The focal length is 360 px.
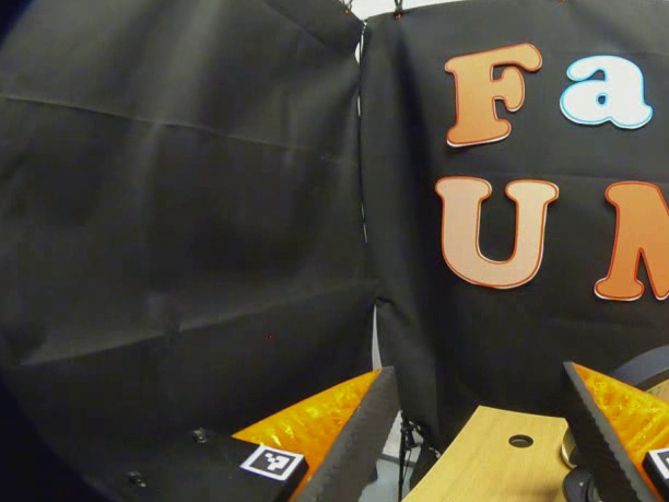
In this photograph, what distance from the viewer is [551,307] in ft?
2.337

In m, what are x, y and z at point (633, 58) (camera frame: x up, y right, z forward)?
(0.543, 0.663, 0.481)

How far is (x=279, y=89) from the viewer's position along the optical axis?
0.782m

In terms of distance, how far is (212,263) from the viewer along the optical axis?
0.663 m

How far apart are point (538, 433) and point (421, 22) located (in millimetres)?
1403

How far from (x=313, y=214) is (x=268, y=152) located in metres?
0.214

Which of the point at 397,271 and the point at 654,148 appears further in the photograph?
the point at 397,271

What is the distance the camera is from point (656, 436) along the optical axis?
0.058 meters

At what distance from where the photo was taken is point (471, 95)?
2.635 feet

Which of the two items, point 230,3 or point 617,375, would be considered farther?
point 230,3

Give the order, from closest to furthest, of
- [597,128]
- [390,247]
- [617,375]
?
[617,375] → [597,128] → [390,247]

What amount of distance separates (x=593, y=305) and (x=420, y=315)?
527 millimetres

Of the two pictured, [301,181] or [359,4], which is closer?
[301,181]

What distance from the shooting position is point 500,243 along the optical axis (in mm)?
796

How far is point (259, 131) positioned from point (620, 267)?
35.00 inches

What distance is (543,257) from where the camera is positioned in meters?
0.715

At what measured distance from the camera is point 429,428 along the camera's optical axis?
42.71 inches

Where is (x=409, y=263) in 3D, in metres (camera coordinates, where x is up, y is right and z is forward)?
(-0.041, 0.220, 1.016)

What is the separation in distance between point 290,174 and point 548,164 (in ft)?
2.043

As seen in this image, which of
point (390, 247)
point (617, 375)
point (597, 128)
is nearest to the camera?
point (617, 375)

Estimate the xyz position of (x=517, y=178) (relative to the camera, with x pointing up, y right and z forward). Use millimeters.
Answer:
(200, 435, 740)

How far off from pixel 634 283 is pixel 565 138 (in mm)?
432

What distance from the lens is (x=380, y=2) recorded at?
992 mm
